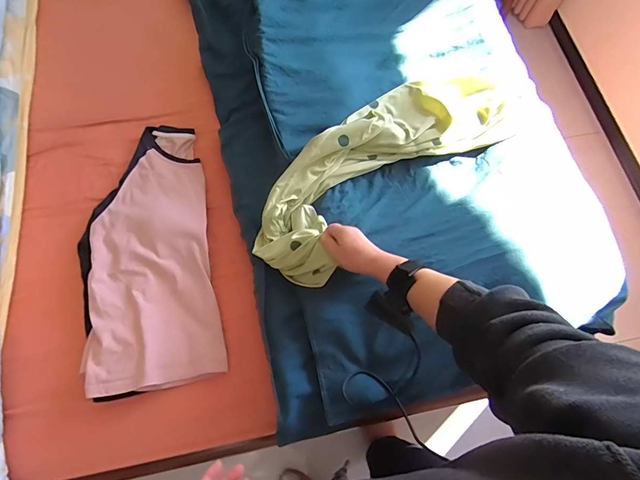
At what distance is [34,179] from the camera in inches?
31.74

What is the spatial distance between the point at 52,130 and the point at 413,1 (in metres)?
0.90

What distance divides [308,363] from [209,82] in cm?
69.2

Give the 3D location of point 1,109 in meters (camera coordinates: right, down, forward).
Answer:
(-0.716, -0.292, 0.835)

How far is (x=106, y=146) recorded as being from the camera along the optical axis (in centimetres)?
85.9

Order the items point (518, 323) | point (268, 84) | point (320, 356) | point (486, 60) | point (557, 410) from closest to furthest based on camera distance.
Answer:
point (557, 410), point (518, 323), point (320, 356), point (268, 84), point (486, 60)

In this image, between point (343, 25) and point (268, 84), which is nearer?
point (268, 84)

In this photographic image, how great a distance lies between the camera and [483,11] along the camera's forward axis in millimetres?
894

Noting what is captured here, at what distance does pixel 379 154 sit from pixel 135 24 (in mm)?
734

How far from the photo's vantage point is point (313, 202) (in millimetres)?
738

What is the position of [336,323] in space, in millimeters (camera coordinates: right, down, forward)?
(28, 149, 688)

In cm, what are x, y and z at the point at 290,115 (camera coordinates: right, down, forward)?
(-5.9, -24.7, 75.4)

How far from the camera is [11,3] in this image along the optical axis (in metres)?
0.94

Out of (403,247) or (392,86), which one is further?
(392,86)

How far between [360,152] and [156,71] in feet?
1.86

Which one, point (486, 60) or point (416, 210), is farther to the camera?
point (486, 60)

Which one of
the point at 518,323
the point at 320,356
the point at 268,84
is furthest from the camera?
the point at 268,84

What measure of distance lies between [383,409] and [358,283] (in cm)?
21.2

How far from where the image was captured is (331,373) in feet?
2.22

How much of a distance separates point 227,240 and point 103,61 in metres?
0.58

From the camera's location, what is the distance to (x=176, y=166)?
0.82 metres

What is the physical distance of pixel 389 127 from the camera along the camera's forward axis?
747mm

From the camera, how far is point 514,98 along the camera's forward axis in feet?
2.86
